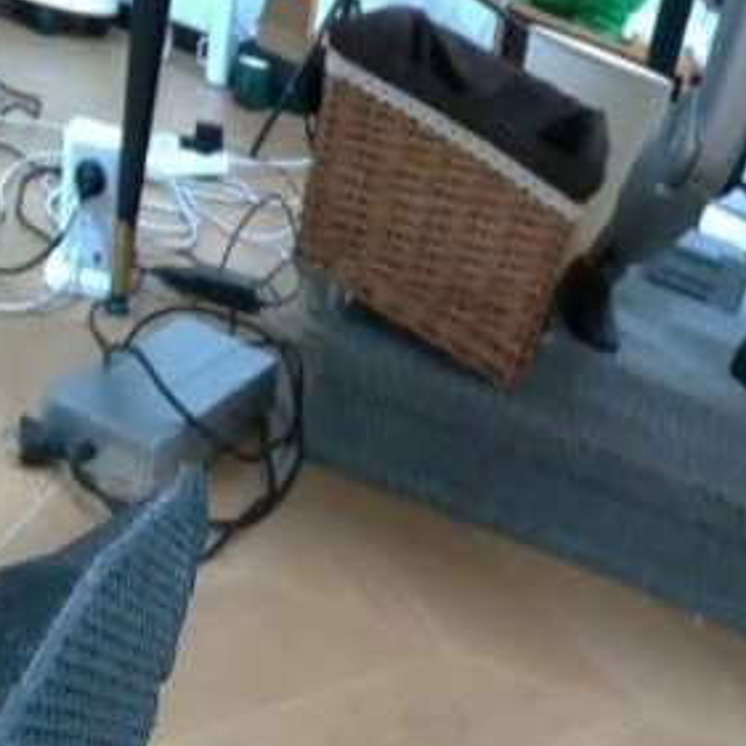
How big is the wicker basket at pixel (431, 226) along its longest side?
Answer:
0.284 meters
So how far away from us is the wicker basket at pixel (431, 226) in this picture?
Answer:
0.954 meters
